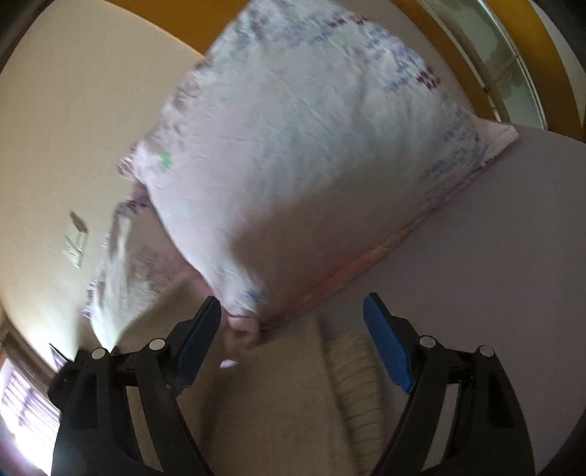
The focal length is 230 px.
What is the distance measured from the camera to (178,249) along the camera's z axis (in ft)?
0.99

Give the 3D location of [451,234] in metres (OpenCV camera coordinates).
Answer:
(0.159, -0.004, 0.184)

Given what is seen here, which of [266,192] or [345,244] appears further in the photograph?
[345,244]

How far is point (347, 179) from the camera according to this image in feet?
0.64

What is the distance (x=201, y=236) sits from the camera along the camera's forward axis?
0.803 feet

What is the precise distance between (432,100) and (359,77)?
2.88 inches

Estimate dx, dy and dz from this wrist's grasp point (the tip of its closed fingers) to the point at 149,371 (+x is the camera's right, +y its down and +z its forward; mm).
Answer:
(-49, 8, -75)

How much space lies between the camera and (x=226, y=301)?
0.29 metres

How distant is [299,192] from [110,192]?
44.8 cm

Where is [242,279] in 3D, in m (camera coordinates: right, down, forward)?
(-0.058, 0.048, 0.257)

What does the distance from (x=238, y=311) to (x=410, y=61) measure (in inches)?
14.32

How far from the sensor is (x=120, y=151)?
34.1 centimetres

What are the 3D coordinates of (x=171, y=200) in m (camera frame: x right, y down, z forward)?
(-0.149, -0.046, 0.249)

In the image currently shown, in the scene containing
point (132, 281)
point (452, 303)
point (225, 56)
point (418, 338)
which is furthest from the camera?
point (132, 281)

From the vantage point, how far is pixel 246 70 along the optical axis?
0.560ft

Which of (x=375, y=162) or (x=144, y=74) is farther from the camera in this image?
(x=144, y=74)

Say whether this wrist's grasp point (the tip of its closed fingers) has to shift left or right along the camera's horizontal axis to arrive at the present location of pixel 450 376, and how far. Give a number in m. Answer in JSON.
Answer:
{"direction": "right", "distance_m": 0.057}

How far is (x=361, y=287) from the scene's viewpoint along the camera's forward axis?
0.24 meters

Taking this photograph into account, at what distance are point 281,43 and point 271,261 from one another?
226mm

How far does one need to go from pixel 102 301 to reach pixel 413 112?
22.80 inches

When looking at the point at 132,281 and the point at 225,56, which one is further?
the point at 132,281

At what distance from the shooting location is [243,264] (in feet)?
0.81

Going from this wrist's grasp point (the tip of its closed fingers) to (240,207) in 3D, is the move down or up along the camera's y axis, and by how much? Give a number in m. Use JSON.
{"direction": "up", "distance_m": 0.066}

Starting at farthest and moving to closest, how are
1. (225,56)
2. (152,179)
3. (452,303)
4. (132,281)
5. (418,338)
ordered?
(132,281)
(152,179)
(225,56)
(452,303)
(418,338)

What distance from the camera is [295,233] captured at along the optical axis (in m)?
0.22

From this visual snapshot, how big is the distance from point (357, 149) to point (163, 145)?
22.3 cm

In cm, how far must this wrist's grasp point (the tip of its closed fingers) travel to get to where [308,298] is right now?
15.3
